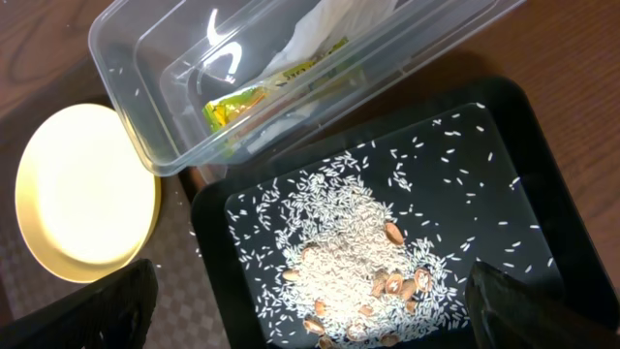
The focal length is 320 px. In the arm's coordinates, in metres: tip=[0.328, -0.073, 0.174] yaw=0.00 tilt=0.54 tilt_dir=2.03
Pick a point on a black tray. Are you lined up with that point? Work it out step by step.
Black tray: pixel (496, 92)
Spot straight below the gripper: (361, 226)
Error right in the picture ~ 0.098 m
Error up in the picture ~ 0.101 m
Picture right, in the arm's axes = (cos(yaw), sin(yaw)) = (cos(0.00), sin(0.00)) = (1.000, 0.000)
Picture up, in the arm's axes = (-sin(yaw), cos(yaw)) = (0.000, 1.000)
Move = error right * picture right + error up * picture up = 0.098 * (1.000, 0.000) + 0.101 * (0.000, 1.000) = (0.098, 0.101) m
Goal = tip + move = (0.328, -0.073) + (0.098, 0.101) = (0.426, 0.028) m
Length of the move = sqrt(0.098**2 + 0.101**2) = 0.141 m
Lined up (within 0.02 m)? 0.141 >= 0.02, so no
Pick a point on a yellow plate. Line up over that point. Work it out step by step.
Yellow plate: pixel (87, 188)
Spot straight below the gripper: (361, 226)
Error right in the picture ~ -0.299 m
Error up in the picture ~ 0.029 m
Picture right, in the arm's axes = (cos(yaw), sin(yaw)) = (cos(0.00), sin(0.00)) = (1.000, 0.000)
Picture up, in the arm's axes = (-sin(yaw), cos(yaw)) = (0.000, 1.000)
Move = error right * picture right + error up * picture up = -0.299 * (1.000, 0.000) + 0.029 * (0.000, 1.000) = (-0.299, 0.029) m
Goal = tip + move = (0.328, -0.073) + (-0.299, 0.029) = (0.029, -0.044) m
Length of the move = sqrt((-0.299)**2 + 0.029**2) = 0.300 m
Lined up to begin with (within 0.02 m)? 0.300 >= 0.02, so no
